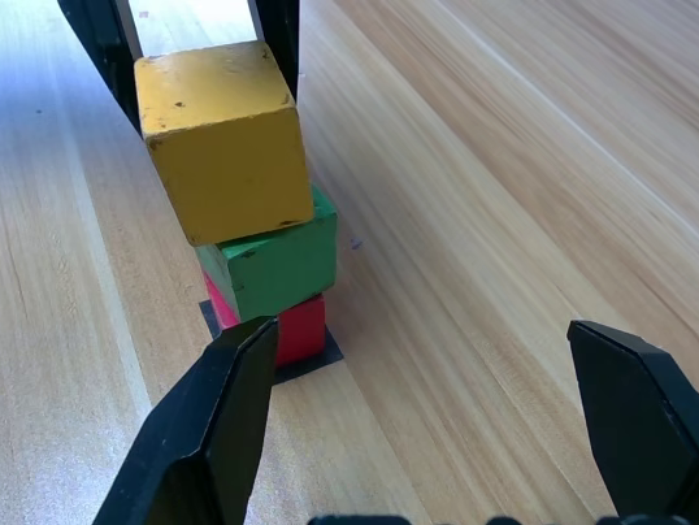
- For a time-of-flight sensor at the lens, would the small matte yellow cube seen at (220, 120) or the red block seen at (300, 324) return its echo later? Answer the red block seen at (300, 324) or the small matte yellow cube seen at (220, 120).
- the red block
- Sweeping your gaze up the frame from its lower edge, which would you notice first, the red block seen at (300, 324) or the small matte yellow cube seen at (220, 120)?
- the red block
- Ranking the objects by how close they appear to the image's bottom edge, closest first, does the red block seen at (300, 324) rank above the small matte yellow cube seen at (220, 120)?
- yes
- To approach the small matte yellow cube seen at (220, 120), should a gripper at the image's centre head right or left in the picture?
- left
- To bring the camera into contact with one of the small matte yellow cube seen at (220, 120) or the red block seen at (300, 324), which needs more travel?
- the red block
